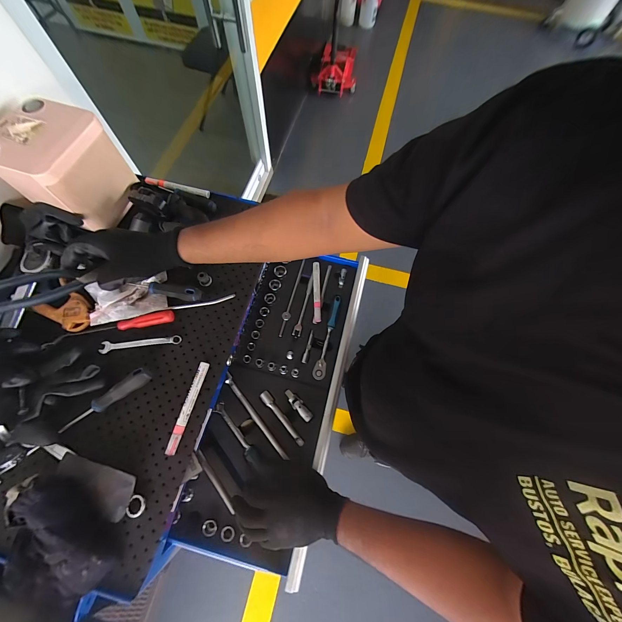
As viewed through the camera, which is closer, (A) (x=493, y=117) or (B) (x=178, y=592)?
(A) (x=493, y=117)

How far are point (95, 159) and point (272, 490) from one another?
0.65 meters

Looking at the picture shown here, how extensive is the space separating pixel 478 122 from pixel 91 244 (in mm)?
474

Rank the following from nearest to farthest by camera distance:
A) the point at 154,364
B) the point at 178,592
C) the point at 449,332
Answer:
the point at 449,332
the point at 154,364
the point at 178,592

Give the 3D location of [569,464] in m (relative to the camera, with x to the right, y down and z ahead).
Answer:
(0.161, 0.095, 0.169)

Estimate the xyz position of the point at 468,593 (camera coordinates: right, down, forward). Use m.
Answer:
(0.176, 0.316, 0.304)

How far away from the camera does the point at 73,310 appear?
0.49 metres

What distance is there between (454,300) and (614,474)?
14.2 centimetres

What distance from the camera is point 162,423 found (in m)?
0.44

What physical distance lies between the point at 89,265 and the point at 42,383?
0.22 metres

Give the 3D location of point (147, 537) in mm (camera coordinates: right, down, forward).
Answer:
(-234, 324, 390)

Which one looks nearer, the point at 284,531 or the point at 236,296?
the point at 284,531

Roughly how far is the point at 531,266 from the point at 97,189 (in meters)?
0.67

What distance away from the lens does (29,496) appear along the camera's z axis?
0.36 m

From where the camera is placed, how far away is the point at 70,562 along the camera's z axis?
1.174 ft

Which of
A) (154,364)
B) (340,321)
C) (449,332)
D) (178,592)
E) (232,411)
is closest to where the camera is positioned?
(449,332)

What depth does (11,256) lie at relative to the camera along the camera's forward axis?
55.4cm

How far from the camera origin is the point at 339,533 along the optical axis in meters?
0.38

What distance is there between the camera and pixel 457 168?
0.23 meters

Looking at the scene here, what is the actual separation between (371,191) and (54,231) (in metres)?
0.58

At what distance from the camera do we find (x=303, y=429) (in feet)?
1.69

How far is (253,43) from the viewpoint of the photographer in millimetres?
1120

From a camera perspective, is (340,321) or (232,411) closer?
(232,411)
